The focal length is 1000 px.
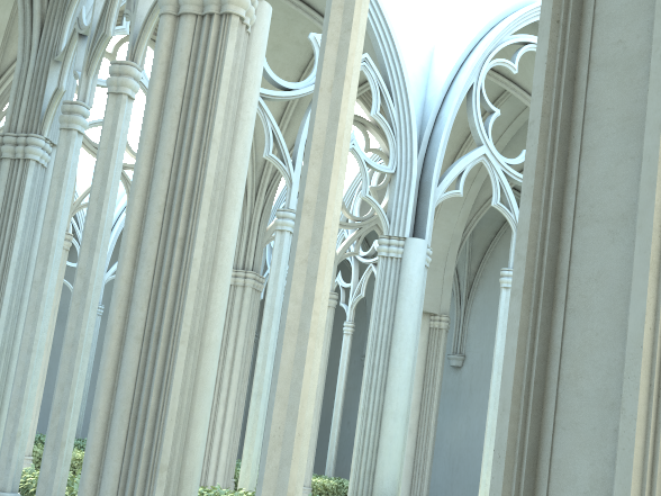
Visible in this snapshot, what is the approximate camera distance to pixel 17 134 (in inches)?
385

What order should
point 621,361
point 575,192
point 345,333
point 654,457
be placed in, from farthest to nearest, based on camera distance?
point 345,333, point 575,192, point 621,361, point 654,457

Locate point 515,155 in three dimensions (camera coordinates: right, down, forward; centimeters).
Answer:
(331, -165, 1789)

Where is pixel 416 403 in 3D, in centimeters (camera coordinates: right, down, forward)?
(151, 273, 1746)

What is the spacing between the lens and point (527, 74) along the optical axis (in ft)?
48.4

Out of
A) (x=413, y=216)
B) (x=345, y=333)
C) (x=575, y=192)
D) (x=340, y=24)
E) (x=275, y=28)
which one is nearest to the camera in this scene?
(x=575, y=192)

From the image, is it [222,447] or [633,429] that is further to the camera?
[222,447]

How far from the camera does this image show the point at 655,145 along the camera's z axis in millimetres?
2227

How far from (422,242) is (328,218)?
7.75m

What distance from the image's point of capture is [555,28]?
8.71 ft

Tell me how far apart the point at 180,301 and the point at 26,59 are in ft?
18.3

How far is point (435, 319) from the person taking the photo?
1773cm

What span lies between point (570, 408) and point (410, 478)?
15.3 meters

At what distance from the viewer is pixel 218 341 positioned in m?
5.71

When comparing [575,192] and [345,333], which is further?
[345,333]

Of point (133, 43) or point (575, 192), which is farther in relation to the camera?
point (133, 43)

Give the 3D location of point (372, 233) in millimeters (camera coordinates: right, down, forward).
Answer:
(1119, -383, 26443)

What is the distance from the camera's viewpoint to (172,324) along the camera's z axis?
17.7ft

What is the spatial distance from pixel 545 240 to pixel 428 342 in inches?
602

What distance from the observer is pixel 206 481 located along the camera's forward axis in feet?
50.2

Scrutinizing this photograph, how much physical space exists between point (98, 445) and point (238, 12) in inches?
99.7

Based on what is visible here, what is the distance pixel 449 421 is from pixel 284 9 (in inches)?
483

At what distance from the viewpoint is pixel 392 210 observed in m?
12.0
